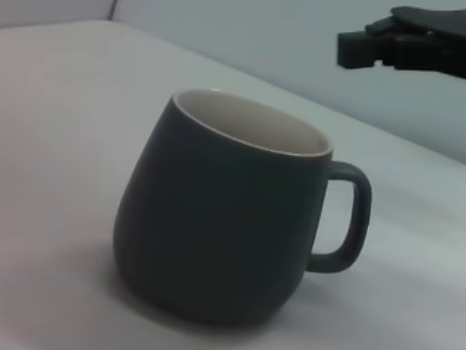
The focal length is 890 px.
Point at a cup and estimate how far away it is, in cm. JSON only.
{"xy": [216, 229], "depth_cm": 38.4}
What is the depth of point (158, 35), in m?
0.891
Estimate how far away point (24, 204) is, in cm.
45.1
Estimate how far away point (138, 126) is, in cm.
62.4
